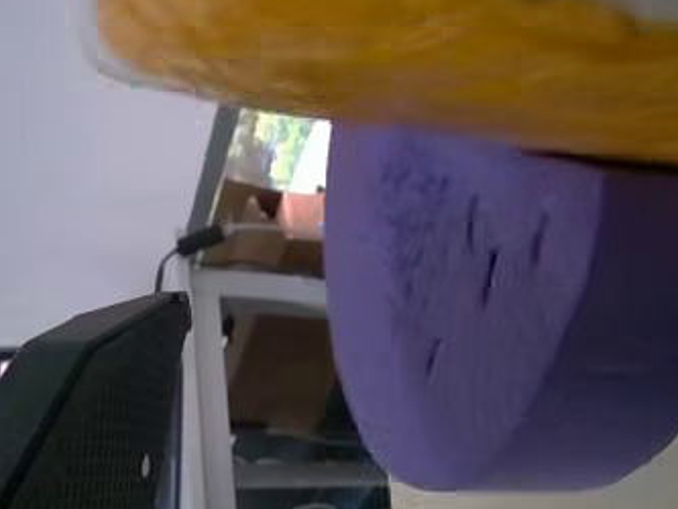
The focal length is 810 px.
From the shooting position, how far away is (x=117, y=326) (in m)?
0.082

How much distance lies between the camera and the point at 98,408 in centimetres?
7.5

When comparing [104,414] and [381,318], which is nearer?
[104,414]

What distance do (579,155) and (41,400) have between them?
0.052 metres

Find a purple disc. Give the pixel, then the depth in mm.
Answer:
[532,316], 79 mm

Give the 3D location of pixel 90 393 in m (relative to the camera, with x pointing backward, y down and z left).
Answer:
(-0.074, 0.013, 0.022)

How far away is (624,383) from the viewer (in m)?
0.079

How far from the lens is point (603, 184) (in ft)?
0.224

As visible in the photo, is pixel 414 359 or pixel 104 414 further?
pixel 414 359

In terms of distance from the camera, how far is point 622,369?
0.256 ft

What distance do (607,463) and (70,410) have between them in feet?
0.187

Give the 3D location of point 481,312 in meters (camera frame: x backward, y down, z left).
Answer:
(-0.091, 0.007, -0.016)

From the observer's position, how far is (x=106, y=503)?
7.6cm

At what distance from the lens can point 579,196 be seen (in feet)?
0.233

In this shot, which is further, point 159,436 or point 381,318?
point 381,318

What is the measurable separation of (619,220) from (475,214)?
0.024m

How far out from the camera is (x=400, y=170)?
12.3 cm

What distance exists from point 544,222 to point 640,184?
0.010m
